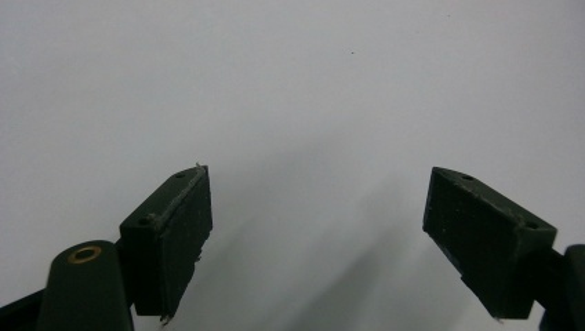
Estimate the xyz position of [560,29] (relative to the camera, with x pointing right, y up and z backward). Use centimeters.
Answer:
(20.3, 10.3, -22.5)

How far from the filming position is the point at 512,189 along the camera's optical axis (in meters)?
0.141

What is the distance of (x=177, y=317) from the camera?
0.329 ft

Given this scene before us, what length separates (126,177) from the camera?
0.410ft

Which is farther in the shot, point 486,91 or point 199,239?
point 486,91

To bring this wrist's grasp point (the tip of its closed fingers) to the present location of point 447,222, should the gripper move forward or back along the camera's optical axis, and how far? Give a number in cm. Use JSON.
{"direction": "back", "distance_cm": 2.7}

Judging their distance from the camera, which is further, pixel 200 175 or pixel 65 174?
pixel 65 174

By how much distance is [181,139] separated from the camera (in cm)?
13.7

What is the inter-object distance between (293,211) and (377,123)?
0.067 meters

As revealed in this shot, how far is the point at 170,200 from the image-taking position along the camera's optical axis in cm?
7.2

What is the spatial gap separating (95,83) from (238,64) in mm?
73

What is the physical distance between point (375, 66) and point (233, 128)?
0.311ft

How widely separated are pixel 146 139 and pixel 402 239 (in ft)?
0.392

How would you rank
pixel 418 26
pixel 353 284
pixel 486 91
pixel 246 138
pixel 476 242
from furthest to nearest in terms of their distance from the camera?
1. pixel 418 26
2. pixel 486 91
3. pixel 246 138
4. pixel 353 284
5. pixel 476 242

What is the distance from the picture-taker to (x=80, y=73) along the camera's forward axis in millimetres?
153

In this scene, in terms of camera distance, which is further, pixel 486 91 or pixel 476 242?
pixel 486 91

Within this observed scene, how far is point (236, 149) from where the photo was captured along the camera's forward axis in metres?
0.137

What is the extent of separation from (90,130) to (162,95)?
36 mm

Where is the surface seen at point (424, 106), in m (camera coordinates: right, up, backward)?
(0.073, 0.033, -0.165)

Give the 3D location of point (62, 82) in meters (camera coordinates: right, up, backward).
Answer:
(-0.116, 0.042, -0.149)

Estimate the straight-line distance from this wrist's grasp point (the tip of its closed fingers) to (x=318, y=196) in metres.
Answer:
0.016

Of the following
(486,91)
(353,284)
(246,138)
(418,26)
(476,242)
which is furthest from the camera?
(418,26)

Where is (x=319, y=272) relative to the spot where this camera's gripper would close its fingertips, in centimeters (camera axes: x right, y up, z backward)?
(0.0, -3.3, 0.1)

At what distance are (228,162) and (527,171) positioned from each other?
0.147m

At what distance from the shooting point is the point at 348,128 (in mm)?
150

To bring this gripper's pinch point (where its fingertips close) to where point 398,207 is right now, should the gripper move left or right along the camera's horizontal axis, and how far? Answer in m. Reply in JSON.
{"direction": "right", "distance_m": 0.036}

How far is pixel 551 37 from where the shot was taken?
0.218 meters
